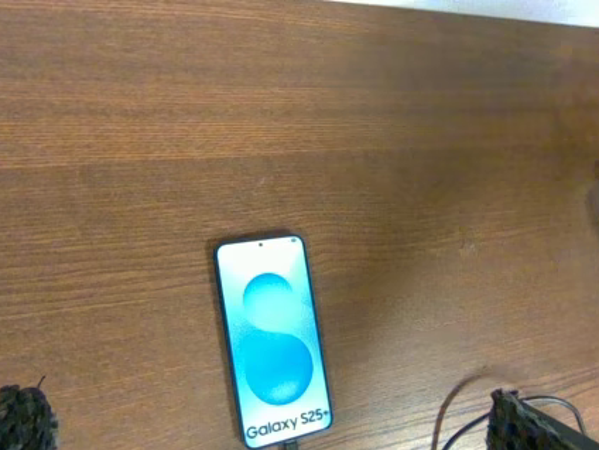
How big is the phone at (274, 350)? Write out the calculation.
True span ≈ 15.7 cm
Edge pixels: (256, 239), (289, 438)
Apparent span = √((289 − 256)² + (438 − 239)²) = 202 px
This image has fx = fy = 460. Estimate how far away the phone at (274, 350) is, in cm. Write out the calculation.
Distance from the camera = focal length × true span ÷ apparent span = 460 × 15.7 ÷ 202 = 35.8 cm
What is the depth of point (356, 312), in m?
0.40
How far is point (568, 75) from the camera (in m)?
0.55
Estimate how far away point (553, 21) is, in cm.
54.9
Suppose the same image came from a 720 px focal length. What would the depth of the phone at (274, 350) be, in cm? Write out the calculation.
Distance from the camera = focal length × true span ÷ apparent span = 720 × 15.7 ÷ 202 = 56.0 cm
